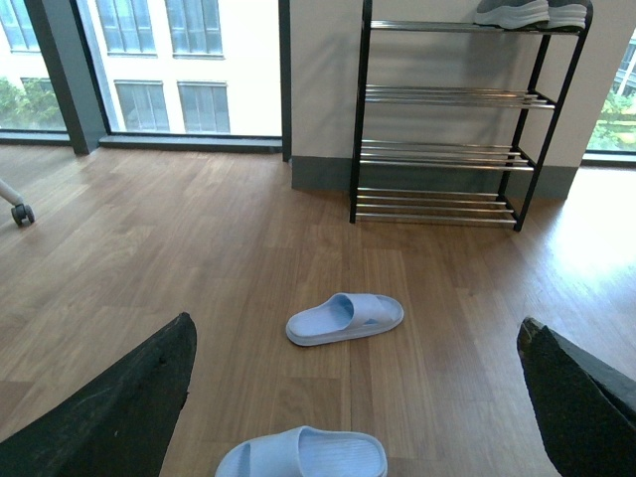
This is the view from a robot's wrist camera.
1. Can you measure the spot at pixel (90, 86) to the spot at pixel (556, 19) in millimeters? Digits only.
1697
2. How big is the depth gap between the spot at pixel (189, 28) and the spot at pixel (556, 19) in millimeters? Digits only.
807
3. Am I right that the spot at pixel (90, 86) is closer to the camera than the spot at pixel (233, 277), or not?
no
